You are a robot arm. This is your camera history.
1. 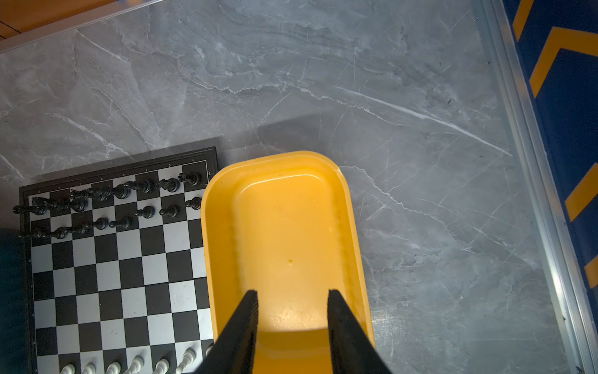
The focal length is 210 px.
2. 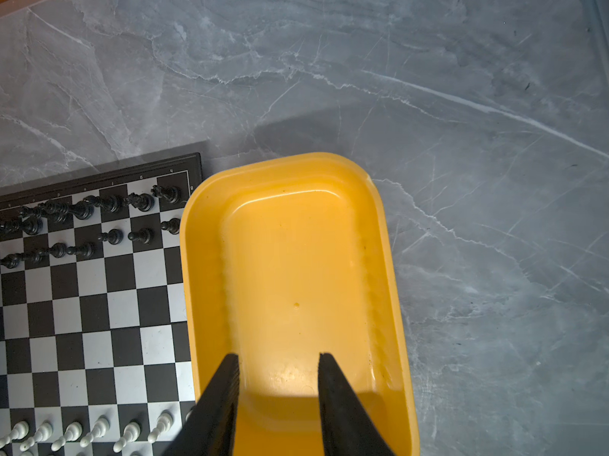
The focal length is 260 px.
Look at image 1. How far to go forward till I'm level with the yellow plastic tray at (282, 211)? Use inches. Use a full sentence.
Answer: Along where the gripper points, the separation between its tips and the yellow plastic tray at (282, 211) is 6.9 in.
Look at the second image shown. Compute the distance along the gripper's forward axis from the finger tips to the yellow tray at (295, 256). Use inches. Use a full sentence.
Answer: Along the tool axis, the yellow tray at (295, 256) sits beyond the tool tip by 6.0 in.
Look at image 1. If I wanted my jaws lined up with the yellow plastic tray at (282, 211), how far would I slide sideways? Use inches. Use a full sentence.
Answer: Measured left/right from the fingertips, the yellow plastic tray at (282, 211) sits 0.4 in to the left.
